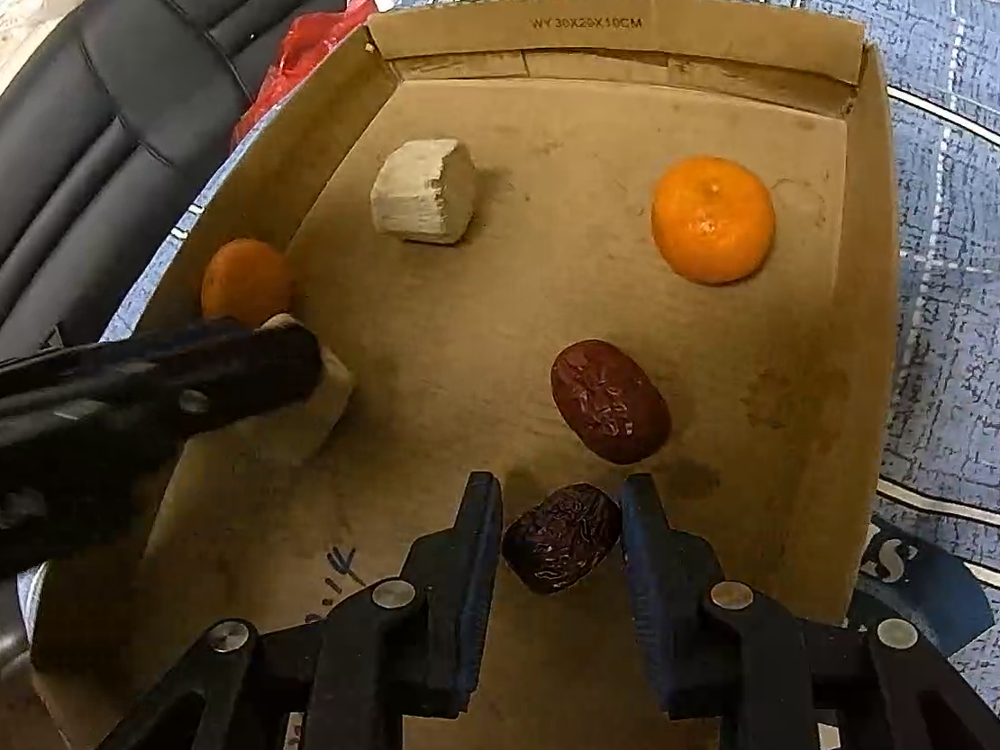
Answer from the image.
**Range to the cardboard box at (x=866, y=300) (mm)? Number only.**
113

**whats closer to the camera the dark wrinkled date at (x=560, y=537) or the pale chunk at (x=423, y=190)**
dark wrinkled date

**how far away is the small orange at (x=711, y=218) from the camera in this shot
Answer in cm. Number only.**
12.9

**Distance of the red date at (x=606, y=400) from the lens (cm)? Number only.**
12.2

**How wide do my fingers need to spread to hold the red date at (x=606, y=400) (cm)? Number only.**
2.1

